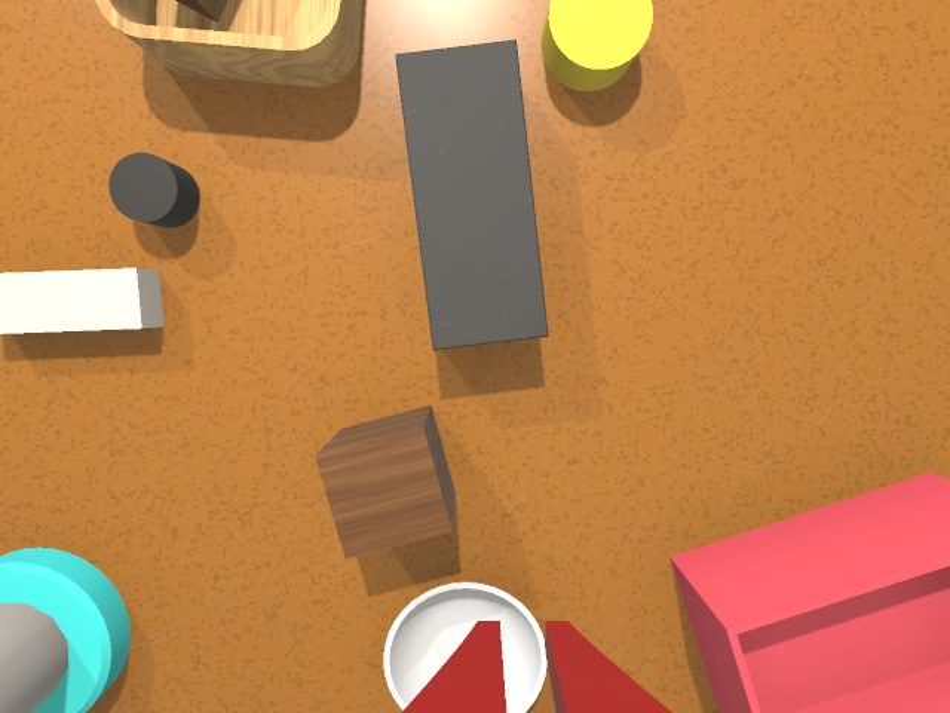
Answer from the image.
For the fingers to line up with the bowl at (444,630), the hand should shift three centimetres to the left.
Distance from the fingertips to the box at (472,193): eighteen centimetres.
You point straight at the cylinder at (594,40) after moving four centimetres to the right and nineteen centimetres up.
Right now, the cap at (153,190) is twenty-five centimetres from the gripper tips.
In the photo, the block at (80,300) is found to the left of the gripper.
